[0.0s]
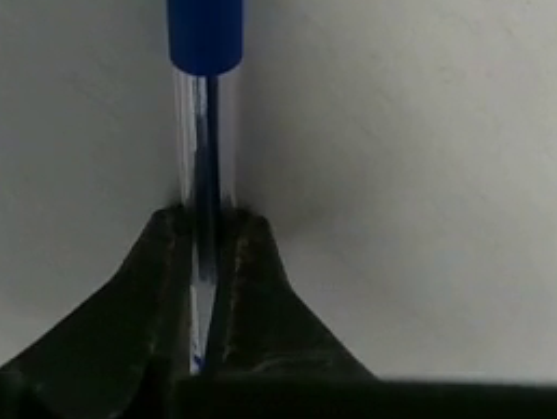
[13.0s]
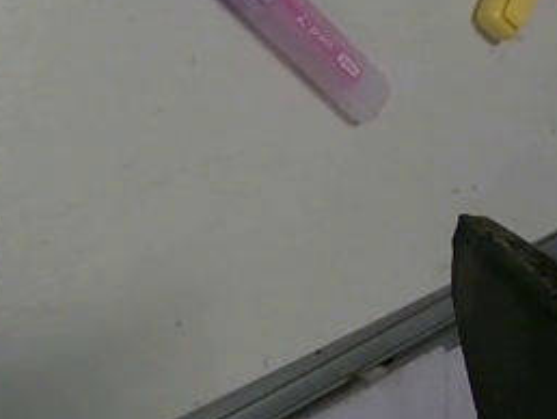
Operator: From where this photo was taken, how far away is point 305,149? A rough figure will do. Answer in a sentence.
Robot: I'd say 357mm.
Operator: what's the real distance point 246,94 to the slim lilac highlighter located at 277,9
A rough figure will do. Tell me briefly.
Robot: Around 36mm.
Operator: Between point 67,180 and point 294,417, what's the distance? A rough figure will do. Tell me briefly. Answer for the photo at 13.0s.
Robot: About 143mm, straight-line.
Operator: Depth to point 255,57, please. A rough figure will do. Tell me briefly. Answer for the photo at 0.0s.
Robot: Depth: 123mm.
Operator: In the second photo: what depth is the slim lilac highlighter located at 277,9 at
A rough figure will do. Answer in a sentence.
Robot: It's roughly 326mm from the lens.
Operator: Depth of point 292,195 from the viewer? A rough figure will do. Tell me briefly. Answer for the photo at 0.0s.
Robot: Roughly 143mm.
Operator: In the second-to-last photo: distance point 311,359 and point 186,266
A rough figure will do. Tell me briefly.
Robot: Just about 37mm.
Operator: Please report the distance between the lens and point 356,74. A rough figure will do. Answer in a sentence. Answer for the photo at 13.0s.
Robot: The depth is 353mm.
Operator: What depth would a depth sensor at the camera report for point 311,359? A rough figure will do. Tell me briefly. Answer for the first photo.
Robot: Maybe 85mm.
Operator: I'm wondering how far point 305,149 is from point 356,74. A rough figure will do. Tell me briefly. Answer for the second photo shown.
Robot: About 38mm.
